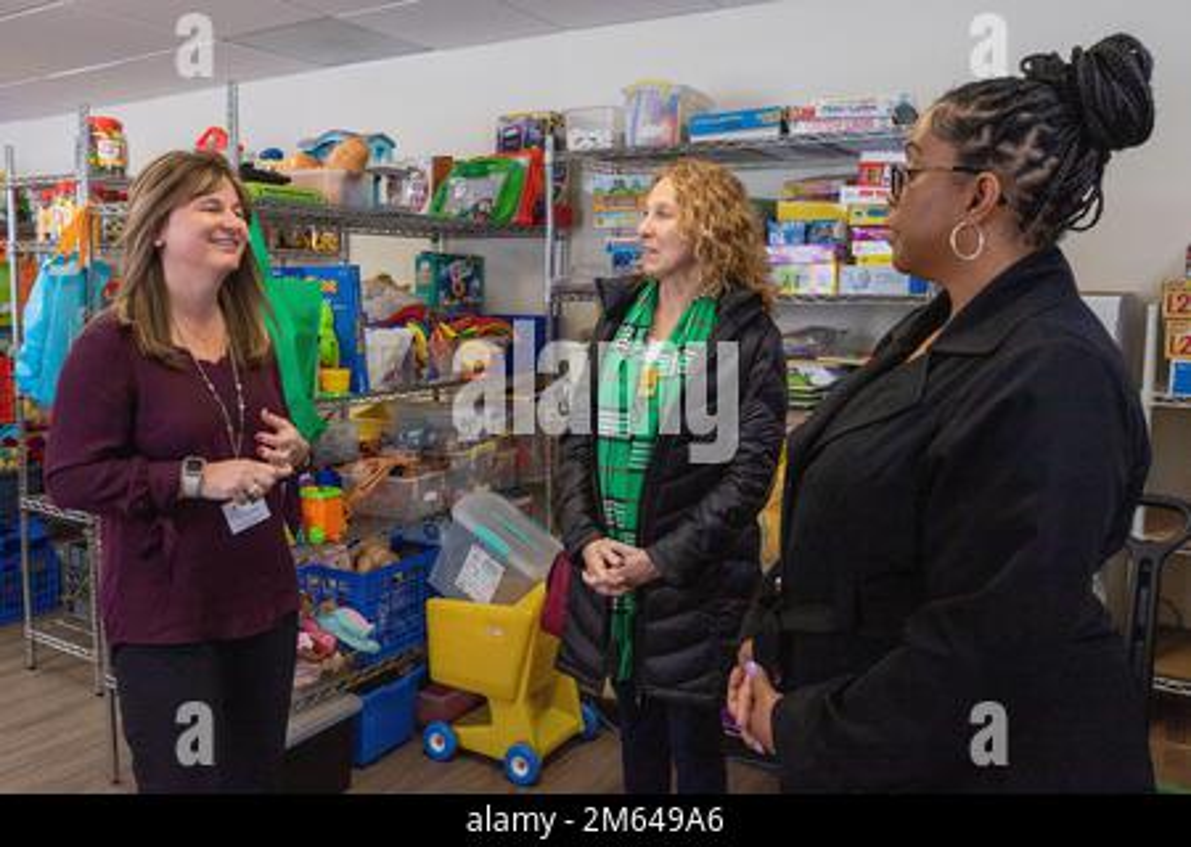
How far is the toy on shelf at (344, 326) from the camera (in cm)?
271.9
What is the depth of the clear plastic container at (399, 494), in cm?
300.4
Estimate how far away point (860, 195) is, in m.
2.920
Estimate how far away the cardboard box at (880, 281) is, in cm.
292.4
